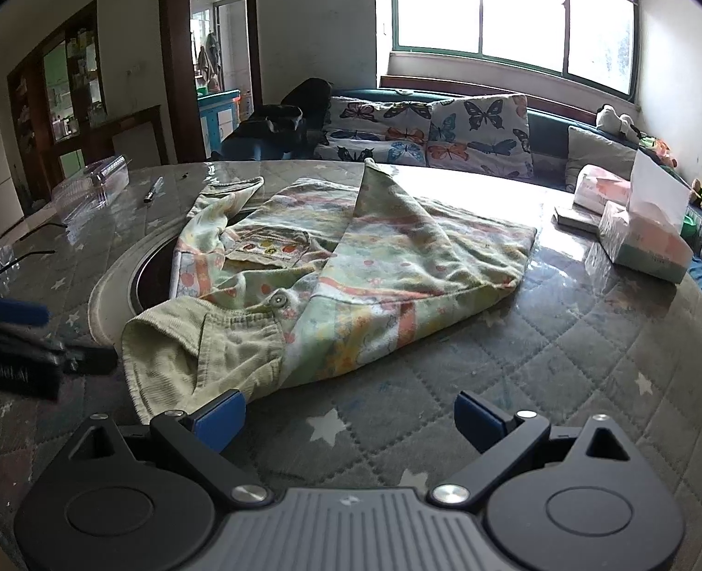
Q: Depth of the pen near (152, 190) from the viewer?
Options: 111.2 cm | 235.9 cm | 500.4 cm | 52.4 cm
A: 52.4 cm
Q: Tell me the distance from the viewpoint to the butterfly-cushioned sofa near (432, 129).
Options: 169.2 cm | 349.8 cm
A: 169.2 cm
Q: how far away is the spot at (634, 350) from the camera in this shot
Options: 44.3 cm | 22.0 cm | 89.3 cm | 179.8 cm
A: 22.0 cm
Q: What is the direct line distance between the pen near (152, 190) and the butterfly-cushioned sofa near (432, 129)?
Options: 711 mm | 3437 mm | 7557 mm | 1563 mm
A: 1563 mm
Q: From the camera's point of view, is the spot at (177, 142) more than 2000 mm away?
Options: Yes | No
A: Yes
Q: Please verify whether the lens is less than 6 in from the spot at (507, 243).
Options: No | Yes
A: No
